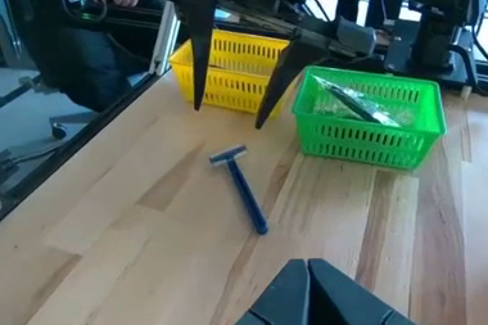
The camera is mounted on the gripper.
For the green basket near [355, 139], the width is 15.4 cm.
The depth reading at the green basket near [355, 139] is 43.2 cm.
